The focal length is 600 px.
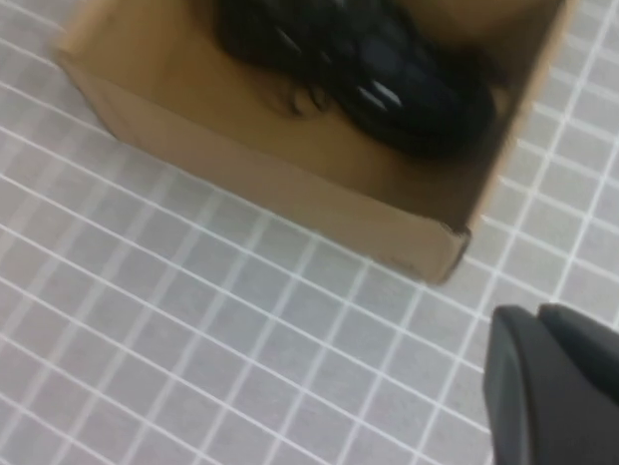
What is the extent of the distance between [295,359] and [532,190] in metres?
0.246

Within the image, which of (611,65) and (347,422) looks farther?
(611,65)

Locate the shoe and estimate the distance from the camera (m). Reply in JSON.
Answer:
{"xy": [361, 71], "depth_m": 0.493}

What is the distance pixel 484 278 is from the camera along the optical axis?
492mm

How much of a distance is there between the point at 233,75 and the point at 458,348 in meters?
0.316

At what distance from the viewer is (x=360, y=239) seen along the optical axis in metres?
0.468

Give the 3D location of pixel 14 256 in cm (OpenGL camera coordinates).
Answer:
(-25.4, -2.1, -51.8)

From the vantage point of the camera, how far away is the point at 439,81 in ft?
1.628

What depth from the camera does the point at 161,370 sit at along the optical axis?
480 mm

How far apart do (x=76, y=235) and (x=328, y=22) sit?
10.98 inches

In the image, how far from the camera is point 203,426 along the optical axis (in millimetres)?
464

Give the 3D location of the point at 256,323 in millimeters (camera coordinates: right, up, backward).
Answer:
(-43, -75, -489)

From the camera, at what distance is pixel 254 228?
0.516 metres

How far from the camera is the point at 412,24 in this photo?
1.655 ft

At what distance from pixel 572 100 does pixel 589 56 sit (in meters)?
0.050

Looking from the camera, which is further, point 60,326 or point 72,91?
point 72,91

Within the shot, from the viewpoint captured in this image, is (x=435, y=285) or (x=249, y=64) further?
(x=249, y=64)

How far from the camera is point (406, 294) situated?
0.491m
